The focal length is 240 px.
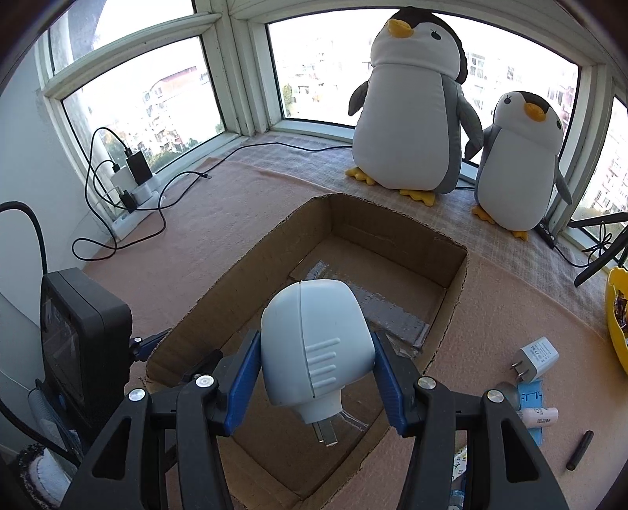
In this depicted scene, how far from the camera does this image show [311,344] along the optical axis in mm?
94

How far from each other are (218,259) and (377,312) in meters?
0.205

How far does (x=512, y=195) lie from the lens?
237 mm

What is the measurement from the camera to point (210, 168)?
46.6 cm

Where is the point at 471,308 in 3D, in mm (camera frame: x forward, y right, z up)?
(219, 167, -37)

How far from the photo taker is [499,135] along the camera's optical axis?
0.209 m

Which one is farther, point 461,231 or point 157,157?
point 157,157

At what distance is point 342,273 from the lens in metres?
0.256

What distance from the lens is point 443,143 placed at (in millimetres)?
260

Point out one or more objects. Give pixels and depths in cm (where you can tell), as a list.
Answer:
- white charger (536, 359)
- box (392, 243): 24.6 cm
- black cylinder (578, 451)
- yellow bowl (615, 314)

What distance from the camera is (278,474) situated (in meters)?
0.145

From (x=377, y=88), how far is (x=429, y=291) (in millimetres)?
276

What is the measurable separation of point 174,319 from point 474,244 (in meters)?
0.390

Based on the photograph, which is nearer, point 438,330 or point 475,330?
point 438,330

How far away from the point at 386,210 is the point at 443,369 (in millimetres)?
161

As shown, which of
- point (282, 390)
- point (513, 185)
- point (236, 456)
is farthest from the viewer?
point (513, 185)

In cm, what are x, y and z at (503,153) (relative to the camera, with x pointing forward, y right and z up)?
(21.8, 24.6, 15.7)

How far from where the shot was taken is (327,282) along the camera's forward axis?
115mm
